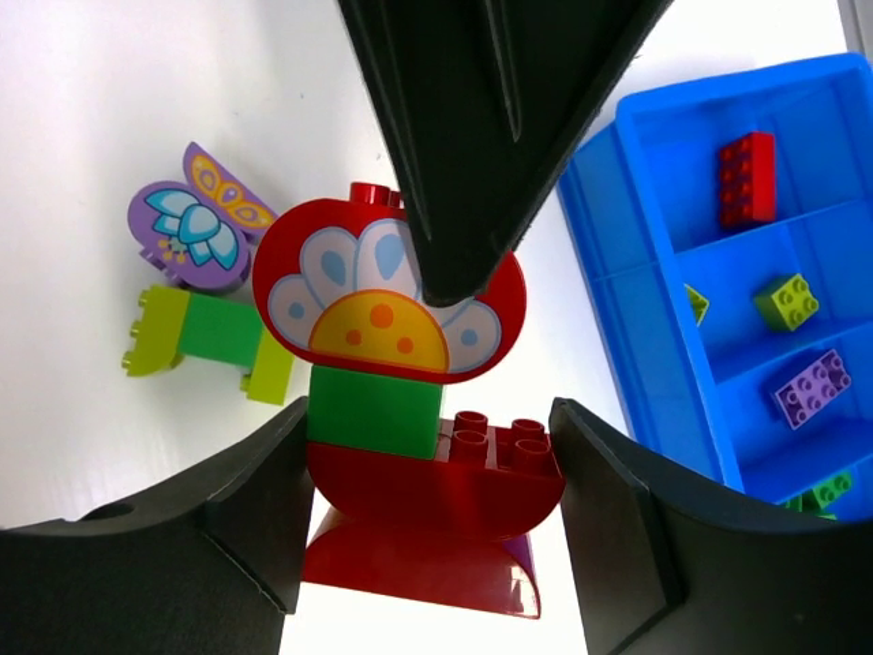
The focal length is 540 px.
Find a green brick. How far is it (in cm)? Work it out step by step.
Pixel: (359, 410)
Endpoints: (309, 402), (438, 423)
Apparent size = √((438 − 309)² + (423 − 402)²) = 131 px
True size ≈ 3.1 cm
Depth = focal length × true size ÷ apparent size = 540 × 3.1 ÷ 131 = 12.8 cm
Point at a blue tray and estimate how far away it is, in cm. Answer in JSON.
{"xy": [637, 190], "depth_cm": 28.8}
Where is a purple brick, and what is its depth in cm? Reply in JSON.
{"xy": [823, 381], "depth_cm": 38.9}
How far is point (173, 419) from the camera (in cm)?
29.3
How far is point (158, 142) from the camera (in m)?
0.300
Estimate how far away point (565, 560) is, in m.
0.351
